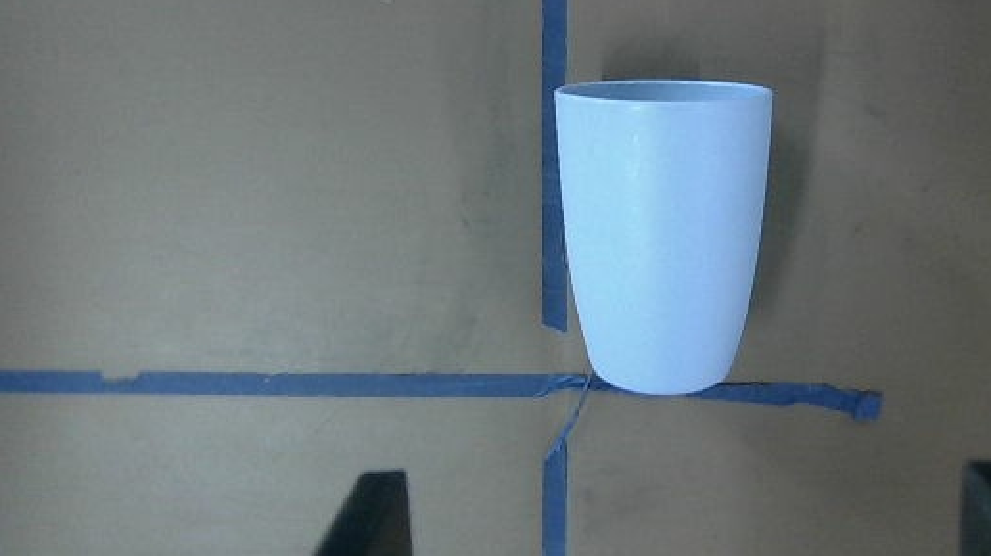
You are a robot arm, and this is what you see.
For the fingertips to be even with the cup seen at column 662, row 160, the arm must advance 13.3 centimeters.
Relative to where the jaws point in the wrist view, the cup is 4.5 centimeters up.
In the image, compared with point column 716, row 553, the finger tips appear higher.
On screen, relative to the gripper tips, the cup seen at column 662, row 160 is higher.
